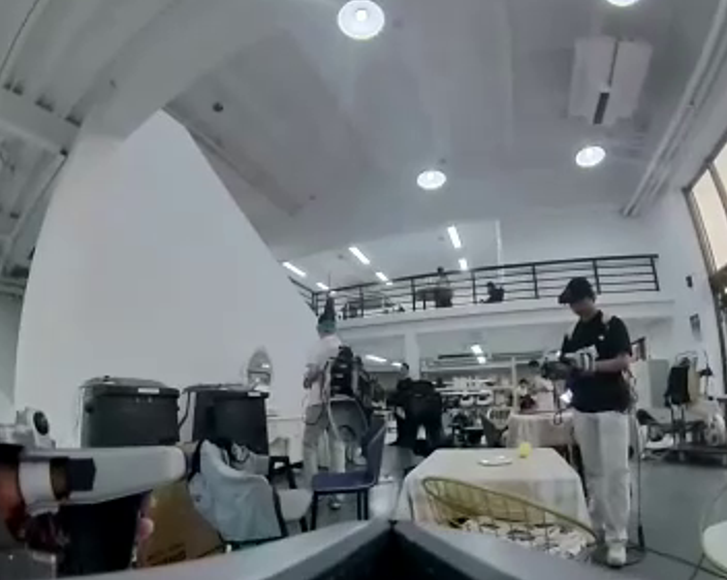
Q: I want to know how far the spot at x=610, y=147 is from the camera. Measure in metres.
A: 4.78
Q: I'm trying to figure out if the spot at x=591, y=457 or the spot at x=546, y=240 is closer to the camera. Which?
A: spot at x=591, y=457
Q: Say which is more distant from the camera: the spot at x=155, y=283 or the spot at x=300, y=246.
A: spot at x=300, y=246
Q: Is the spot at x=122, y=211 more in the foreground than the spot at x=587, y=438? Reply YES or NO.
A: NO
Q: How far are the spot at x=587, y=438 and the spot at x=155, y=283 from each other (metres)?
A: 3.33
